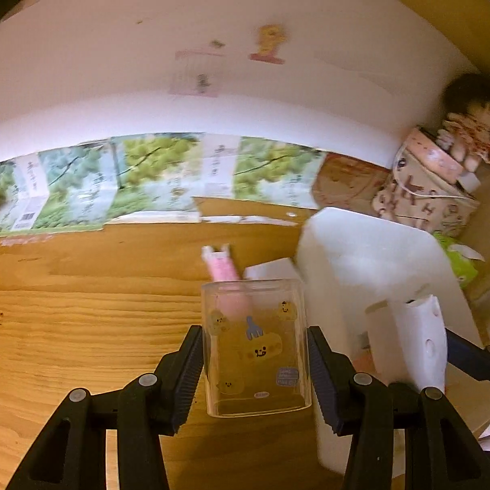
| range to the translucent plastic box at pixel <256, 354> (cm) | 10 |
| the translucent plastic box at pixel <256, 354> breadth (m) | 0.04 |
